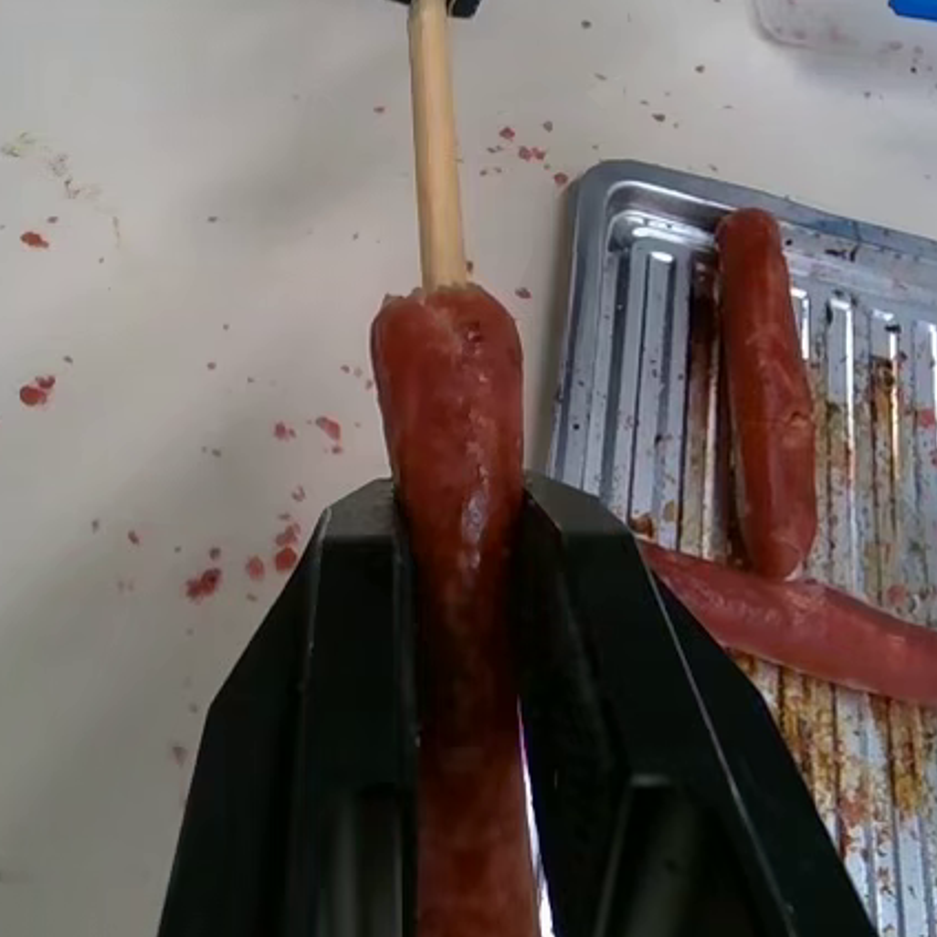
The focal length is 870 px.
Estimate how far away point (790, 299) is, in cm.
21.1
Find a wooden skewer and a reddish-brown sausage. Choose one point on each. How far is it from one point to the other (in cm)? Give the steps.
Wooden skewer: pixel (429, 25), depth: about 10.9 cm
Reddish-brown sausage: pixel (803, 626), depth: about 17.9 cm
Difference across the image: about 12.0 cm
Depth difference = 17.9 - 10.9 = 7.0 cm
Distance = sqrt(difference across the image^2 + depth difference^2) = sqrt(12.0^2 + 7.0^2) = 13.9 cm
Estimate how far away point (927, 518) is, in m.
0.211
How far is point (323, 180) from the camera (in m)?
0.216
